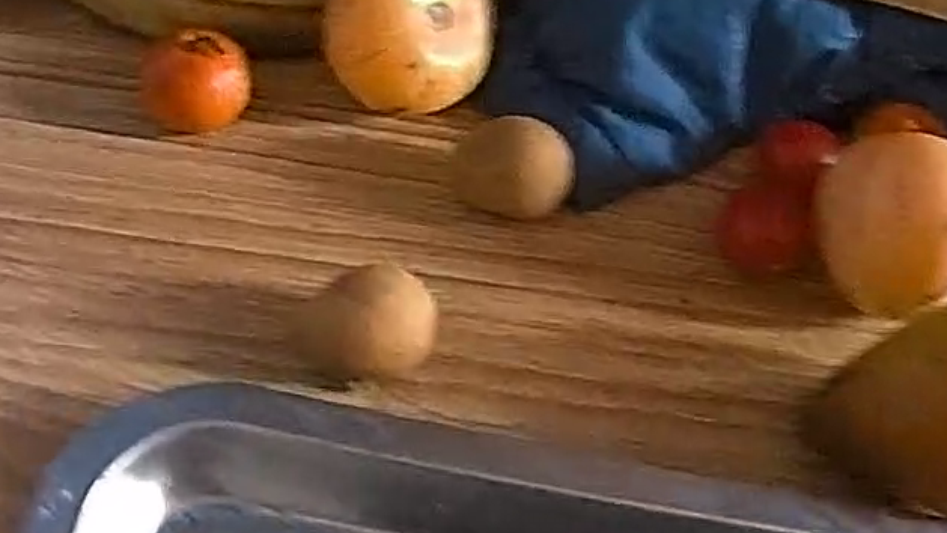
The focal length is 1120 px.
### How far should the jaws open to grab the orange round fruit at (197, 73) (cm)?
2.9 cm

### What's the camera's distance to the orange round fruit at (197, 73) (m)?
0.277 m

